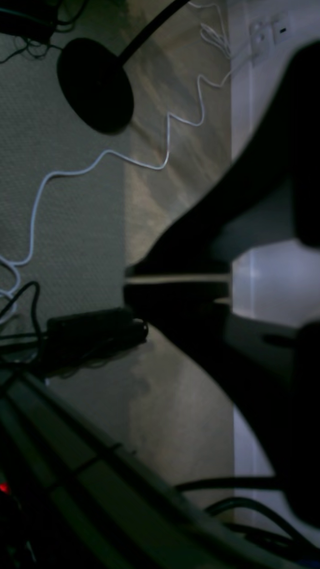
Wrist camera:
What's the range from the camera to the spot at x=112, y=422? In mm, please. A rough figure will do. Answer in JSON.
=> {"answer_mm": 707}
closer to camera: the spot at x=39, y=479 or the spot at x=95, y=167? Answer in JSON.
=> {"answer": "spot at x=39, y=479"}
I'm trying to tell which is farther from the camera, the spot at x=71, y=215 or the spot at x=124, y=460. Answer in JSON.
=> {"answer": "spot at x=71, y=215"}
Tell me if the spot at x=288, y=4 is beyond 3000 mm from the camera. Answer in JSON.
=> {"answer": false}
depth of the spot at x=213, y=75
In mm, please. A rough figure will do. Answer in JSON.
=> {"answer_mm": 1119}
